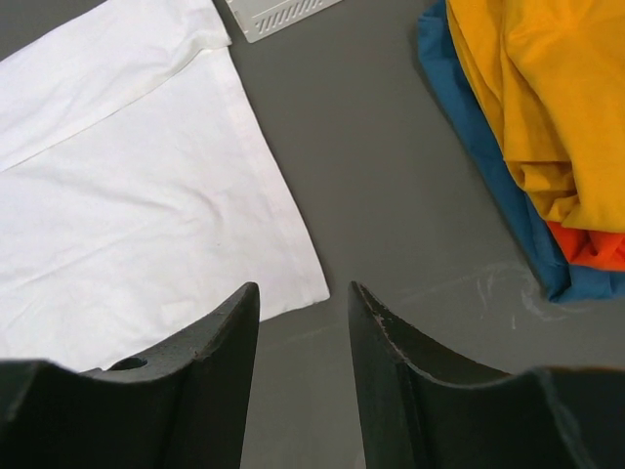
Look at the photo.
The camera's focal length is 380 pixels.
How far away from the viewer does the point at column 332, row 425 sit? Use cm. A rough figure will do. 29 cm
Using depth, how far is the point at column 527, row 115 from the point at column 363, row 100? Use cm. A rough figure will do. 13 cm
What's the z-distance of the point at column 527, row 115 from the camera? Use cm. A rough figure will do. 23 cm
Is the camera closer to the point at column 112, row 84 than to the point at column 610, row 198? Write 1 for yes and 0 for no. 0
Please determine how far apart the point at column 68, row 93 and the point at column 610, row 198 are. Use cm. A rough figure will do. 45 cm
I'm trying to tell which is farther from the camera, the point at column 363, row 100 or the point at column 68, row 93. the point at column 68, row 93
